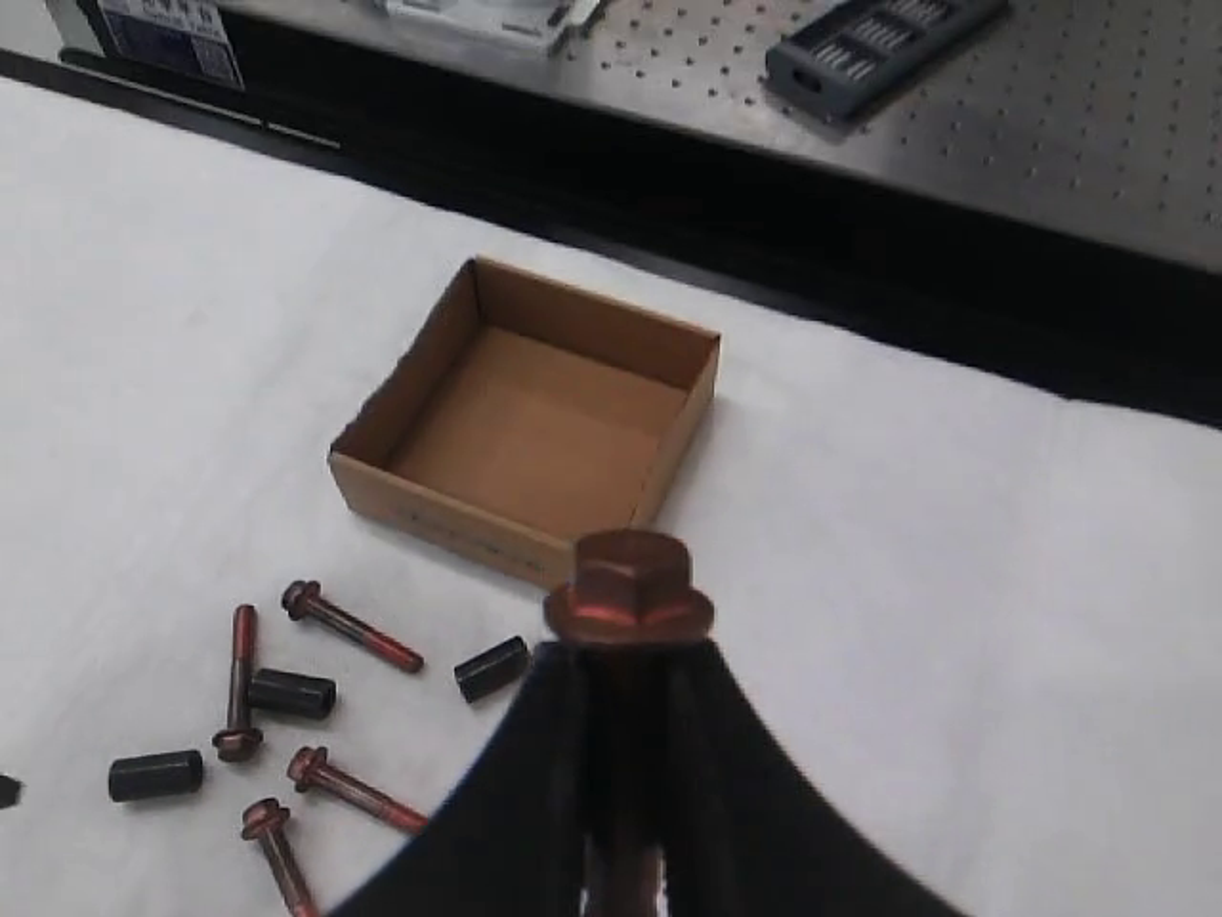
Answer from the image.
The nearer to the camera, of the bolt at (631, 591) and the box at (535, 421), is the bolt.
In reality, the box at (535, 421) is 0.161 m wide.
